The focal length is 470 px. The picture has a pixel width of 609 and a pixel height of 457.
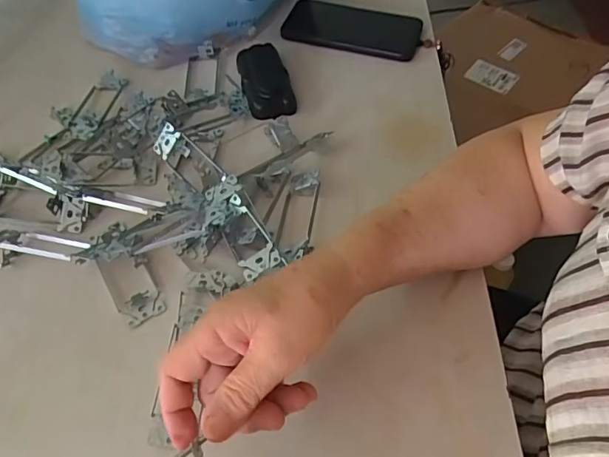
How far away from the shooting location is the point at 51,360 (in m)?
0.37

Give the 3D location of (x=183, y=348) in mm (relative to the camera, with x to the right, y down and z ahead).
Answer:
(-73, 73, 288)

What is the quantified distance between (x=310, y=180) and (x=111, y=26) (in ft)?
0.97

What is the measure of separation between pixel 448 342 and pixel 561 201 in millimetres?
142

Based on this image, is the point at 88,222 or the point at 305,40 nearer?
the point at 88,222

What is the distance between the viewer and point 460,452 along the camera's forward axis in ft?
1.09

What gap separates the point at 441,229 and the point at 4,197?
16.19 inches

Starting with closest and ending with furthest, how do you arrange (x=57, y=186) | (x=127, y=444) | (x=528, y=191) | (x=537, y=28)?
(x=127, y=444)
(x=528, y=191)
(x=57, y=186)
(x=537, y=28)

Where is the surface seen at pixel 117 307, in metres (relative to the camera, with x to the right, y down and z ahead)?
(-0.157, 0.066, 0.399)

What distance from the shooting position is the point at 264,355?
274 mm

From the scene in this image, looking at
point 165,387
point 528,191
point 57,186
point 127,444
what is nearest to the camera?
point 165,387

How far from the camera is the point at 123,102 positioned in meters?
0.54

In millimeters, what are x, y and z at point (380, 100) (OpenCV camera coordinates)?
(85, -143, 532)

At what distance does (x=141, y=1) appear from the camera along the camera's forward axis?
515 millimetres

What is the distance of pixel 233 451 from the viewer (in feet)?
1.05

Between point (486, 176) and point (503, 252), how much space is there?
0.213 feet

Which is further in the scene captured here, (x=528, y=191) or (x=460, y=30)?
(x=460, y=30)

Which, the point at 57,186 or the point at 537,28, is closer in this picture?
the point at 57,186

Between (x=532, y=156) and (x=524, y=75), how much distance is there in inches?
31.49

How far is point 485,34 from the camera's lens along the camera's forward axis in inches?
44.83

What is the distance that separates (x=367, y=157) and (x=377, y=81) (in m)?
0.12

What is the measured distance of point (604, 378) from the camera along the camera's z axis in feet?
0.80

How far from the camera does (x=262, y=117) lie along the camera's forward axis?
516 millimetres
